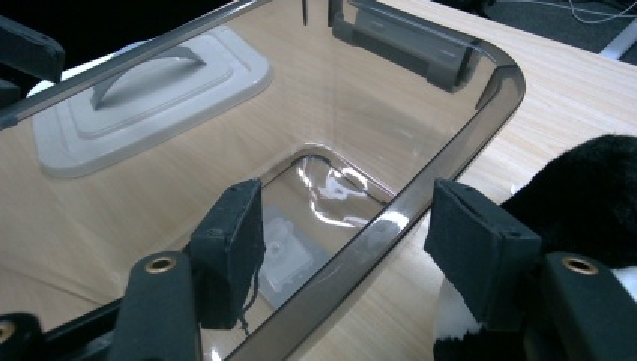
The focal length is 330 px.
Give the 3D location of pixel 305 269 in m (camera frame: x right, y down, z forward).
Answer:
(-0.008, 0.063, 0.228)

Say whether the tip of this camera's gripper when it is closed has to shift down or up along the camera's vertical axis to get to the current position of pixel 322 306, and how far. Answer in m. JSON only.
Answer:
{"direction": "down", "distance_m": 0.025}

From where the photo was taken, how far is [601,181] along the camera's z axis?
0.353ft

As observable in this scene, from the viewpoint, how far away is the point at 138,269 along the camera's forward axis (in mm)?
62

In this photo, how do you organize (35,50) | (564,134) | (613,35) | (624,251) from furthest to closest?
(613,35)
(564,134)
(35,50)
(624,251)

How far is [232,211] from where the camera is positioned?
0.263ft

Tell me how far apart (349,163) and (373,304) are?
120 millimetres

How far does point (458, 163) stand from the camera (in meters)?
0.127

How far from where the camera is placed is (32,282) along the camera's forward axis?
0.233 metres

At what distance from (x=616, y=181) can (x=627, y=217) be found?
0.039 feet

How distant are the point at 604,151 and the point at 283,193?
0.203m

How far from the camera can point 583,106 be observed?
31.2cm

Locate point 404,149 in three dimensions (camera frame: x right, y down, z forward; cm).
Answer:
(7.7, -2.7, 28.7)

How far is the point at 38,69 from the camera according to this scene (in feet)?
0.587

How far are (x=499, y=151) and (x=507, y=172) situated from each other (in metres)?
0.023

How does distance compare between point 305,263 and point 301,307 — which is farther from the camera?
point 305,263

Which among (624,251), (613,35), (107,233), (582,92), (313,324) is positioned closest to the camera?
(313,324)

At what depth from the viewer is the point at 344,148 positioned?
29.4 cm

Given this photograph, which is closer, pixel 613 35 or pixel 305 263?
pixel 305 263

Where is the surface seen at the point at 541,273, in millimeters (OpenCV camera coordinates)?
(46, 19, 67)

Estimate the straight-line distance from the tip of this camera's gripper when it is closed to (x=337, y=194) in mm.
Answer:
153

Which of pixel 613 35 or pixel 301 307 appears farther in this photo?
pixel 613 35

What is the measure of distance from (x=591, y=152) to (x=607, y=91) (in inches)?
11.56

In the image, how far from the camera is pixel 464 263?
3.21 inches

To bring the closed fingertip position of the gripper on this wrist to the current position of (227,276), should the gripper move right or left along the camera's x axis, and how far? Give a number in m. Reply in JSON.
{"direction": "left", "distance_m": 0.028}

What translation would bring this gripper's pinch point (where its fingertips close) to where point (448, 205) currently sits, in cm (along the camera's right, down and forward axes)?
(2.6, 0.0, -2.4)

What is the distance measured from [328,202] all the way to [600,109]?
0.910ft
